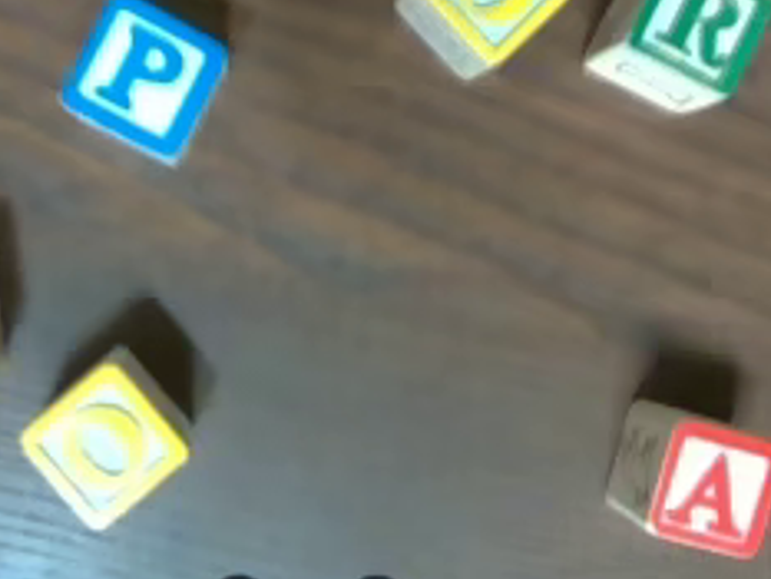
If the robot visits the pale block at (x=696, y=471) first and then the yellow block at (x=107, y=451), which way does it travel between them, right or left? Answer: left
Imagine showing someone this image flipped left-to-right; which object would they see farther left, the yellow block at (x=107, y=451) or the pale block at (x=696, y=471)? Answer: the pale block
